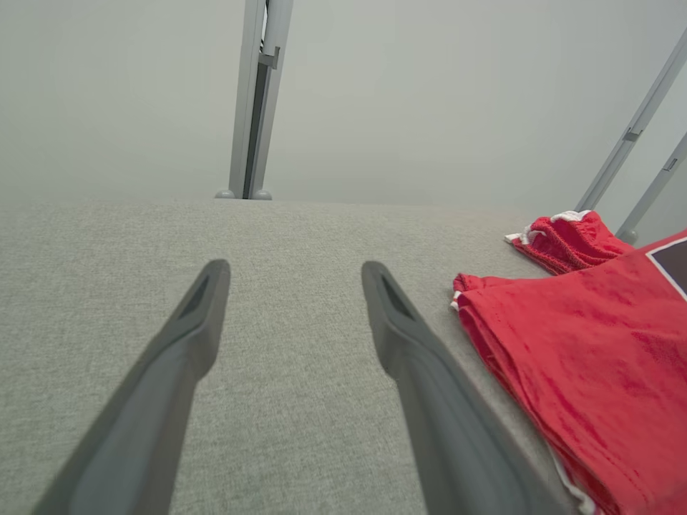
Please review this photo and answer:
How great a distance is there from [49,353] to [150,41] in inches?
19.77

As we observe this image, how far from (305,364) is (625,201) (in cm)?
139.1

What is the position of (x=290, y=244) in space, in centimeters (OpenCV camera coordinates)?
(-4.7, -1.2, 30.7)

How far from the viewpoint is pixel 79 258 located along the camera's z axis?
229 mm

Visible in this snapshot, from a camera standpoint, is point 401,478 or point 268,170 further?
point 268,170

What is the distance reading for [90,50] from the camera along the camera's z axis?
1.471ft

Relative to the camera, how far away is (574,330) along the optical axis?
25.0 cm

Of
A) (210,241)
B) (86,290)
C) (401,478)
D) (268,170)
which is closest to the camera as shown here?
(401,478)

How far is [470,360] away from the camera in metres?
0.240

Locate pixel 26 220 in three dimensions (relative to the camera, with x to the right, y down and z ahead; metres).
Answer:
(-0.258, -0.030, 0.254)

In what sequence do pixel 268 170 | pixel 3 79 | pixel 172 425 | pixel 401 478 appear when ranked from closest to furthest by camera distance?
1. pixel 172 425
2. pixel 401 478
3. pixel 3 79
4. pixel 268 170

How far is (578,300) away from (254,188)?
57.6 centimetres

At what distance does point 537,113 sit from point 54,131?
3.300 feet

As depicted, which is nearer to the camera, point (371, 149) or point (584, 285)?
point (584, 285)

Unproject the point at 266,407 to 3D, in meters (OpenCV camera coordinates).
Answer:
(-0.039, 0.076, 0.175)

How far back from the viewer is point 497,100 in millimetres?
806

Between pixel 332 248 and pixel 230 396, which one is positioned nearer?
pixel 230 396

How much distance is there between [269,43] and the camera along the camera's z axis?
0.553m

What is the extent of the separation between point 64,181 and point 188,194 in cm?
20.1

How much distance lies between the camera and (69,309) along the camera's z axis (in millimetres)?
190

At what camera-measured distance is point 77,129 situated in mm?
496

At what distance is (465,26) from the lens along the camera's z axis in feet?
2.212

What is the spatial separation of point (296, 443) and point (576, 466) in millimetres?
147
